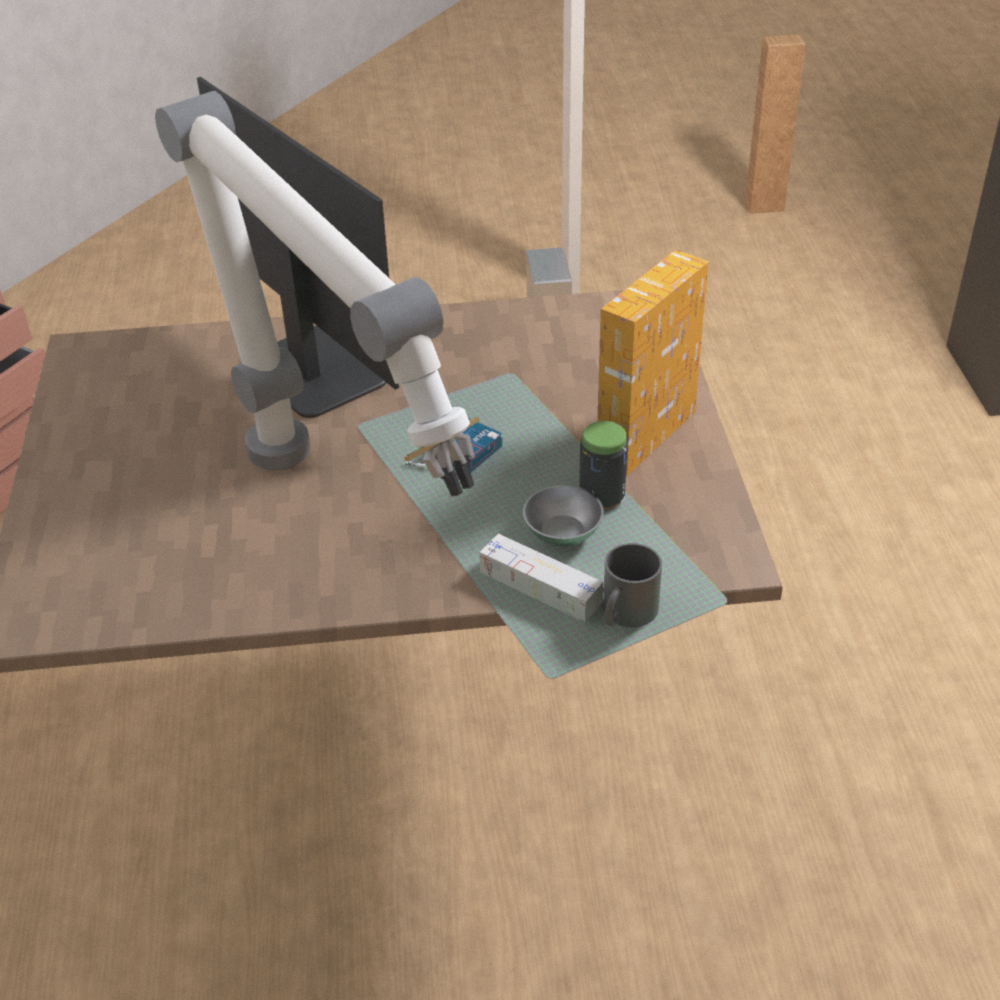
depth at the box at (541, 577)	6.1 feet
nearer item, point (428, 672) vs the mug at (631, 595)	the mug at (631, 595)
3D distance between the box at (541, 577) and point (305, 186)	2.3 feet
